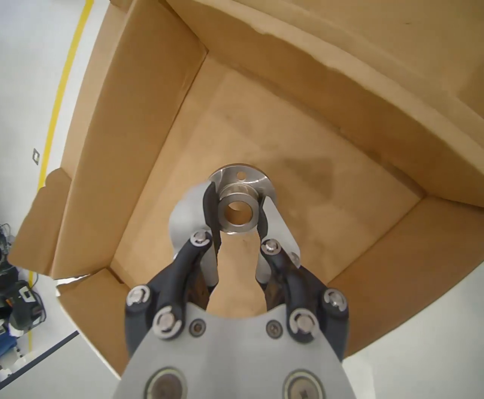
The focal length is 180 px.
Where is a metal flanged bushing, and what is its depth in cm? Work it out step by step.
Location: (241, 186)
Opposite edges: (237, 164), (252, 229)
Span in pixels = sqrt((252 - 237)^2 + (229 - 164)^2) = 67 px
Physical span: about 4.6 cm
Depth = focal length * physical span / span in pixels = 180 * 4.6 / 67 = 12.4 cm
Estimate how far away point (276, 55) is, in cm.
9.1
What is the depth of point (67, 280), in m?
0.222
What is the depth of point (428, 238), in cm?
9.2
